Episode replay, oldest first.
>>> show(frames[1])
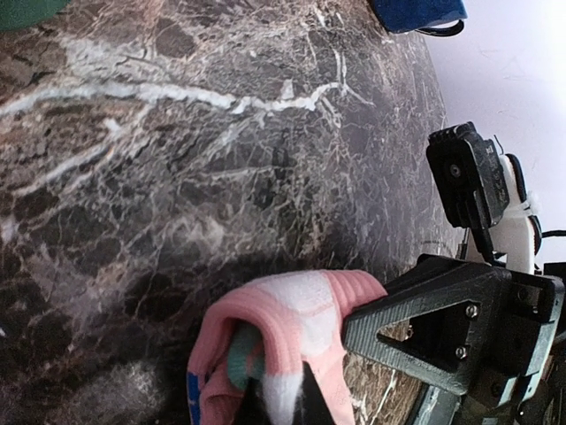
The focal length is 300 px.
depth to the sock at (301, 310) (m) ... 0.095
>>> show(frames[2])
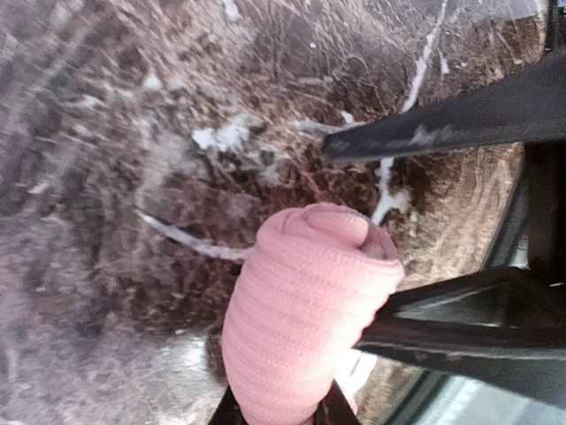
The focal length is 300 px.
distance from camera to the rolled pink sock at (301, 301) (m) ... 0.065
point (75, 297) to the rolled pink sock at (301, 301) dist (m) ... 0.078
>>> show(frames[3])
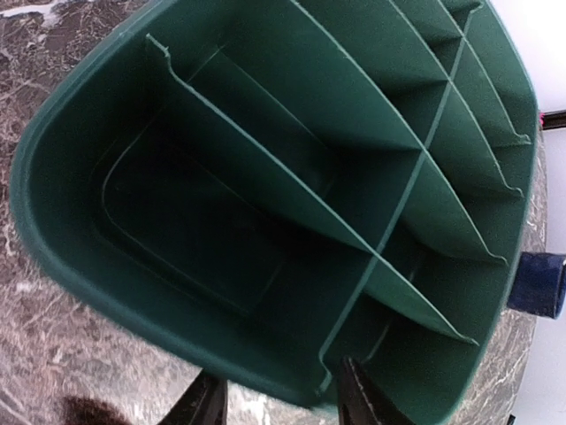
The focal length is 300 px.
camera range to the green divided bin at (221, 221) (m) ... 0.156
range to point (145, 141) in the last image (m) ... 0.138
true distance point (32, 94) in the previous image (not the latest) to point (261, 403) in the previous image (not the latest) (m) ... 0.112
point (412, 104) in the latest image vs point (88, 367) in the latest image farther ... point (412, 104) in the latest image
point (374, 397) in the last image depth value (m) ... 0.066
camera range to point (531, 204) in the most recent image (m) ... 0.387
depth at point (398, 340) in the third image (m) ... 0.197
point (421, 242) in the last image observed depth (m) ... 0.214
